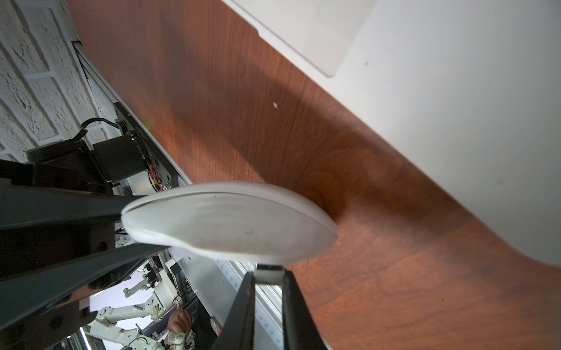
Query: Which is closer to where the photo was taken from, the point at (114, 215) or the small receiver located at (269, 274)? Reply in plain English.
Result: I'd say the small receiver located at (269, 274).
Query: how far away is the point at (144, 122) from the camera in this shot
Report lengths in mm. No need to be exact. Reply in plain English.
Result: The depth is 298 mm.
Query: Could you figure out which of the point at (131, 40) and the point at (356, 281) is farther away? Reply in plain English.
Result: The farther one is the point at (131, 40).
